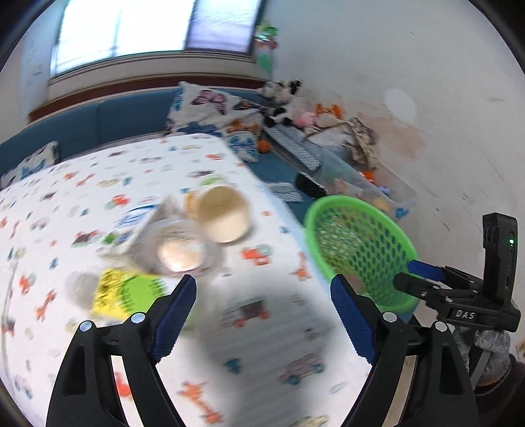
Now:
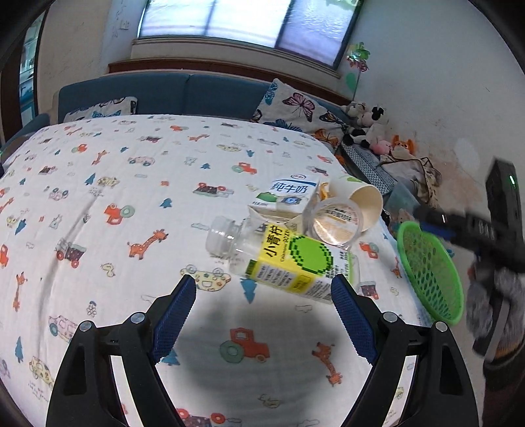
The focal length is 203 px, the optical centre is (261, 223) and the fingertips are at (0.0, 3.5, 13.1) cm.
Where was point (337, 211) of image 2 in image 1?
[174, 234]
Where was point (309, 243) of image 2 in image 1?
[140, 282]
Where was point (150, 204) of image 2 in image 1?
[44, 267]
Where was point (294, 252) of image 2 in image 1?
[125, 297]
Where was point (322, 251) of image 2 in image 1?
[154, 288]
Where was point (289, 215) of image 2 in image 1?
[118, 257]
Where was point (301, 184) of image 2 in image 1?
[143, 211]
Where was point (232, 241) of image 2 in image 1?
[87, 293]
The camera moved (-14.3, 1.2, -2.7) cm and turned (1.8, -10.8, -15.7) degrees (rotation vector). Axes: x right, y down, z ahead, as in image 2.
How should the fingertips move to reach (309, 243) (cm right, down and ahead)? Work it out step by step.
Same point in image 1: (140, 282)
Lens distortion: too large to triangulate
Depth ~ 20.5 cm
Right of the camera ~ 5.0 cm
Down from the camera ~ 2.1 cm
From the fingertips = (right, down, depth) - fingertips = (5.0, 2.1, 20.5) - (0.0, 3.5, 13.1) = (5.0, -1.4, 7.4) cm
Is that point where the fingertips would close? no
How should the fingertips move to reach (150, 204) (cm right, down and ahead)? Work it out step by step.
Same point in image 1: (44, 267)
Lens distortion: too large to triangulate
Depth ~ 23.9 cm
Right of the camera ~ -14.8 cm
Down from the camera ~ -2.6 cm
From the fingertips = (right, down, depth) - fingertips = (-14.8, -2.6, 23.9) - (0.0, 3.5, 13.1) = (-14.8, -6.1, 10.8) cm
Is that point where the fingertips would close? no
